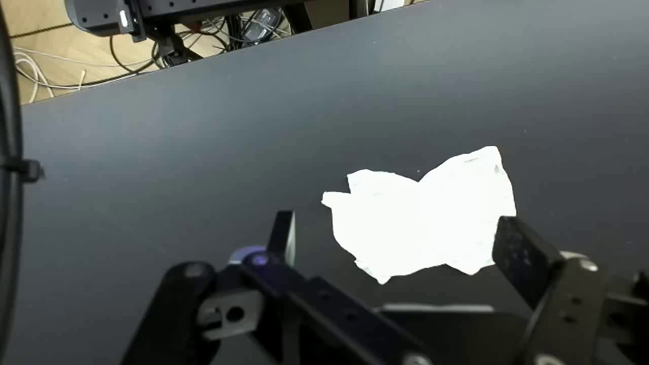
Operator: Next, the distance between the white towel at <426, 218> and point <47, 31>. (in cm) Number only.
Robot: 172.8
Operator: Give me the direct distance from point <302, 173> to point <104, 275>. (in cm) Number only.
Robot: 32.8
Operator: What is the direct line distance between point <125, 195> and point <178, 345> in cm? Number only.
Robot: 51.3
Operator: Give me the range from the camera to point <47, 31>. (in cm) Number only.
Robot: 149.3
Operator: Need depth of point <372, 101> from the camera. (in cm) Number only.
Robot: 49.0
